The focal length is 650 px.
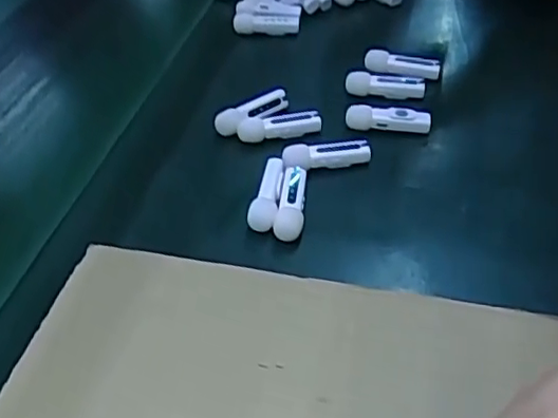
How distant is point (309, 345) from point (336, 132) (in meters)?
0.220

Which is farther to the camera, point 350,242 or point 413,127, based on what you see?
point 413,127

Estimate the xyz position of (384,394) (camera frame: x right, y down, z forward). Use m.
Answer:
(0.052, 0.091, 0.319)

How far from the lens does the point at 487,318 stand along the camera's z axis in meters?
0.348

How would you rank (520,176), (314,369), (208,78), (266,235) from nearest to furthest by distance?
(314,369) → (266,235) → (520,176) → (208,78)

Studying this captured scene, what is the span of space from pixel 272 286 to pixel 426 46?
0.409 m

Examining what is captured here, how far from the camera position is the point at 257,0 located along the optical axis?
2.148 feet

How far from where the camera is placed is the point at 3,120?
1.970 ft

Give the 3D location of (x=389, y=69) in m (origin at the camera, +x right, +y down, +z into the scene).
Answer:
(0.097, -0.123, 0.564)

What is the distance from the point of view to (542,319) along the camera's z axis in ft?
1.127

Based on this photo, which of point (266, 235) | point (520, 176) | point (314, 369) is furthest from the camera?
point (520, 176)

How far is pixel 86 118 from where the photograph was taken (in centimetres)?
59.1

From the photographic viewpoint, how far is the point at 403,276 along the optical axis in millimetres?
409

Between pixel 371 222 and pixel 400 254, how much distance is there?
0.116ft

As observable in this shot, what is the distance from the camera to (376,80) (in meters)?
0.545

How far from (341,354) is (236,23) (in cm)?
40.5

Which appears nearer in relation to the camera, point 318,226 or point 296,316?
point 296,316

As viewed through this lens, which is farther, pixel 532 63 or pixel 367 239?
pixel 532 63

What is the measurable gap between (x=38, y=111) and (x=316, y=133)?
254mm

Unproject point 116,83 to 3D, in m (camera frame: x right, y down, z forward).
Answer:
(-0.161, -0.124, 0.640)

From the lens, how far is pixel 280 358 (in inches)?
13.20

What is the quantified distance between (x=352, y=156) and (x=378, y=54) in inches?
5.23

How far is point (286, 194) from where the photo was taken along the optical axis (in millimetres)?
445
